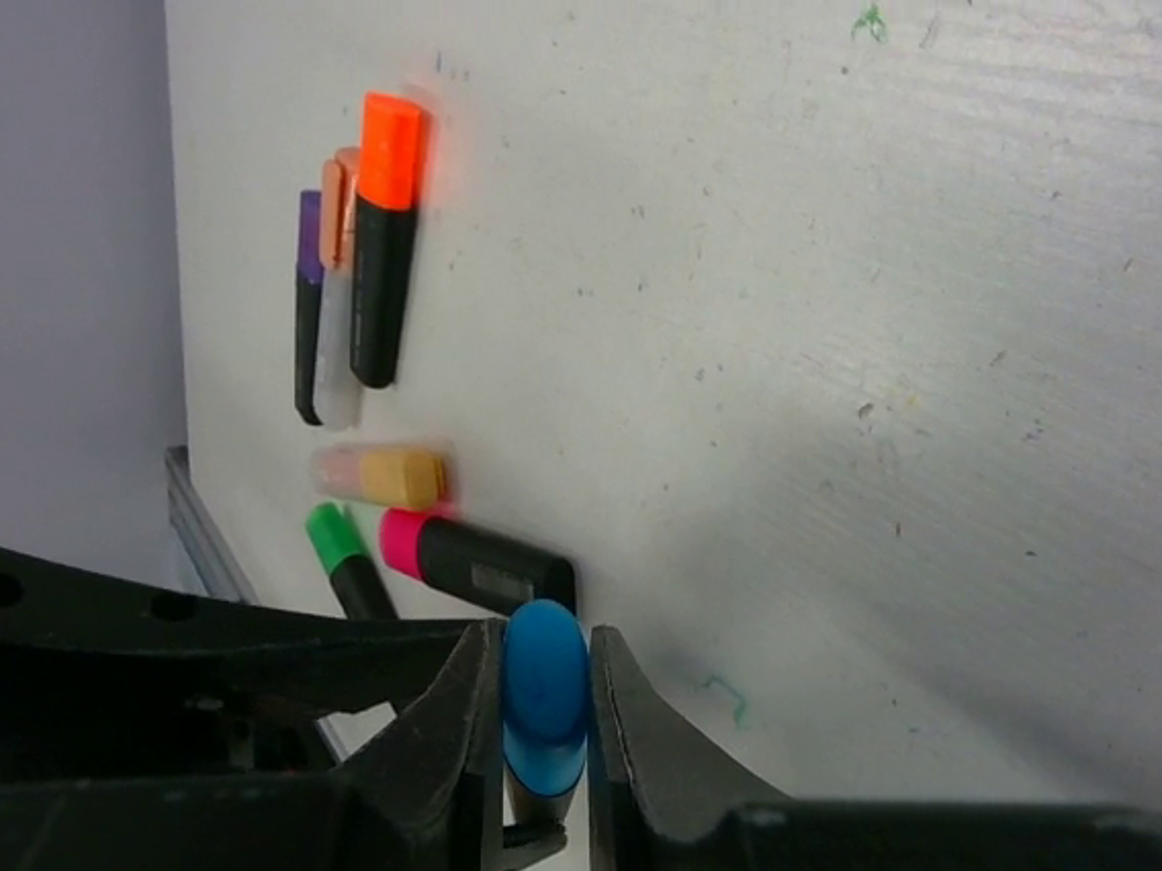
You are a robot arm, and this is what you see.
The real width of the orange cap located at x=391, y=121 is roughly 0.8 inches.
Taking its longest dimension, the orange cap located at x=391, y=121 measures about 1.4 inches.
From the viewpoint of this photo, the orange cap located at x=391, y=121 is 10.3 inches away.
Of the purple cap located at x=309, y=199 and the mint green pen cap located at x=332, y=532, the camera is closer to the purple cap.
